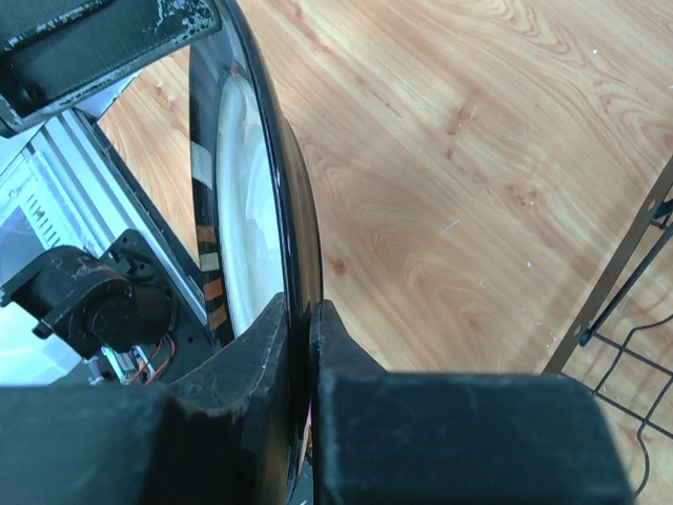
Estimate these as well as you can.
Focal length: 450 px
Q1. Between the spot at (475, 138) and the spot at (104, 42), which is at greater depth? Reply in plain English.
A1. The spot at (475, 138) is the farther one.

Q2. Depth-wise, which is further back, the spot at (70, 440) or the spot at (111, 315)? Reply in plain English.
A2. The spot at (111, 315) lies farther out.

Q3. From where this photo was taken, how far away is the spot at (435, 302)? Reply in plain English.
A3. Looks like 39.0 cm.

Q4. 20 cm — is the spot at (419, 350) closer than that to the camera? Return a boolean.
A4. False

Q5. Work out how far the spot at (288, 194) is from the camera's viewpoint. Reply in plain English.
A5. Roughly 12.3 cm.

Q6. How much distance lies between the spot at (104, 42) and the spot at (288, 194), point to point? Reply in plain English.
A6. Around 9.5 cm.

